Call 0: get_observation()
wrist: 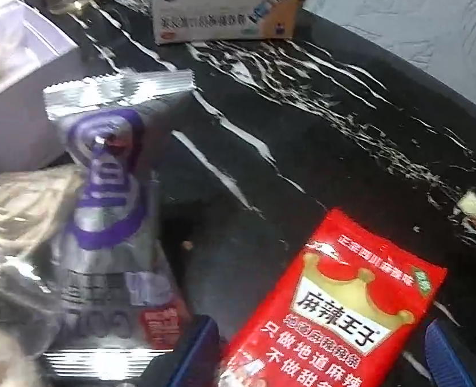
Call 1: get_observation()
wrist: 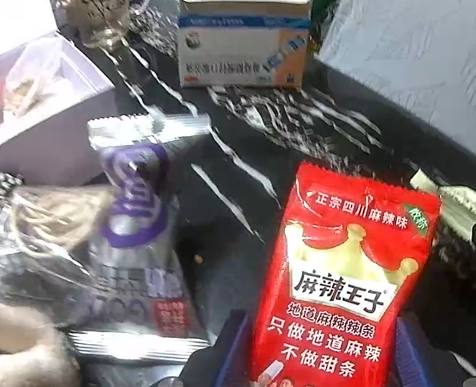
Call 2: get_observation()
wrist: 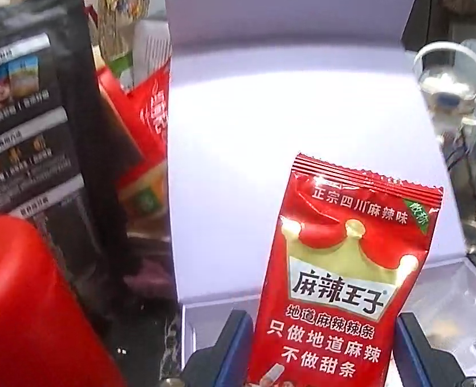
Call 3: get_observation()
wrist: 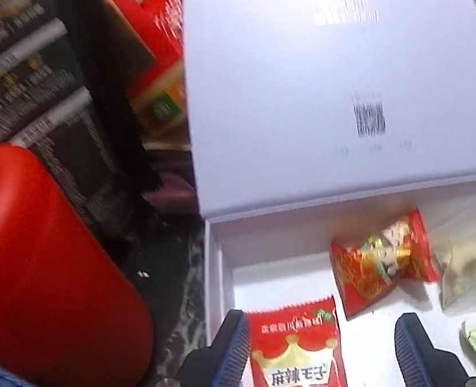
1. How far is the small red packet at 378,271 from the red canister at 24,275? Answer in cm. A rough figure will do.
19 centimeters
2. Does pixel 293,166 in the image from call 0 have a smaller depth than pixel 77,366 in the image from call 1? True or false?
false
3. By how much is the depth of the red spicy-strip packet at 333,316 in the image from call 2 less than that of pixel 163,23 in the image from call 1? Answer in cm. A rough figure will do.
40 centimeters
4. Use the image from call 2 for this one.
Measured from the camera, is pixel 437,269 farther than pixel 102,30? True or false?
false
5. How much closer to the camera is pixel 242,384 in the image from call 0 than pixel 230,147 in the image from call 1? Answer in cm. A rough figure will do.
16 centimeters
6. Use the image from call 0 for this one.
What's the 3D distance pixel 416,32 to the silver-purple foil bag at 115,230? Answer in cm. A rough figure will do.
51 centimeters
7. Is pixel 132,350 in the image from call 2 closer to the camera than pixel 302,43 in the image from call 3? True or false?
false
